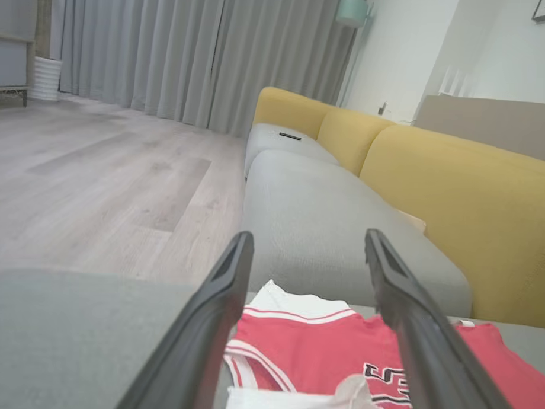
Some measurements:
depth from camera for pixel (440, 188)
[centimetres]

95.3 centimetres.

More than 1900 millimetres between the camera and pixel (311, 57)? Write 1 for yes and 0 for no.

1

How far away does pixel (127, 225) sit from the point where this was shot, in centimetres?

119.8 centimetres.

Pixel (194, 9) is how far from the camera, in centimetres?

321.9 centimetres.

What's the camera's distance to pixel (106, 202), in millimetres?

1332 millimetres.

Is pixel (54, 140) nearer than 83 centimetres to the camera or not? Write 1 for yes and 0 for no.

0

